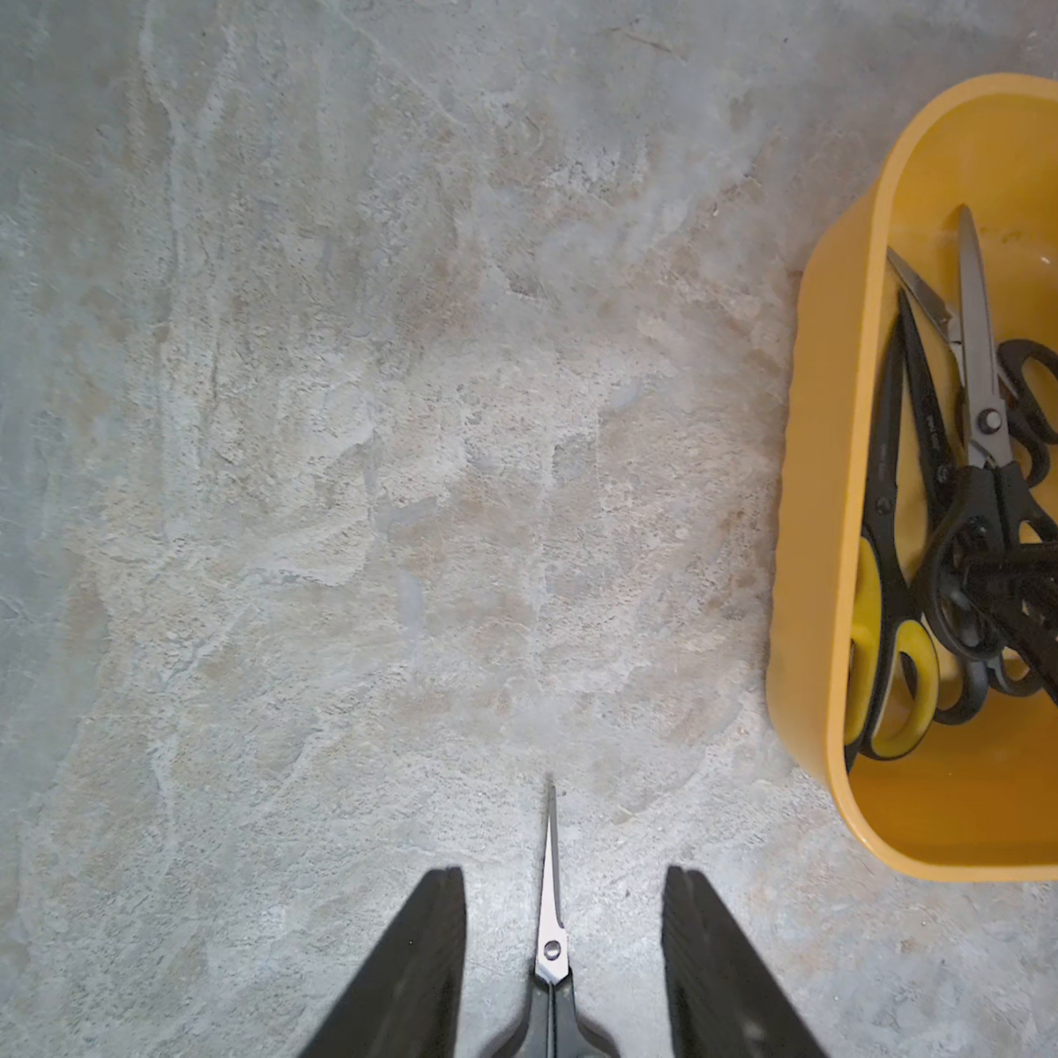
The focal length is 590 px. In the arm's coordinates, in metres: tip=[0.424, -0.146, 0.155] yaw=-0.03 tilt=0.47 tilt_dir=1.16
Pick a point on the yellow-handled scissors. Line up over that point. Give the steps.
Yellow-handled scissors: pixel (888, 633)
Going straight down, the gripper lands at: (505, 675)
Offset right in the image: about 0.151 m
Offset up in the image: about 0.014 m
Image right, in the arm's axes = (cos(yaw), sin(yaw)) = (cos(-0.03), sin(-0.03)) = (1.000, -0.030)
Image up, in the arm's axes = (-sin(yaw), cos(yaw)) = (0.030, 1.000)
Move = offset right * image right + offset up * image up = 0.151 * (1.000, -0.030) + 0.014 * (0.030, 1.000) = (0.151, 0.009) m
Target = tip + move = (0.424, -0.146) + (0.151, 0.009) = (0.575, -0.137) m
Distance to move = sqrt(0.151^2 + 0.009^2) = 0.151 m
Lined up before moving (within 0.02 m)? 0.151 >= 0.02, so no
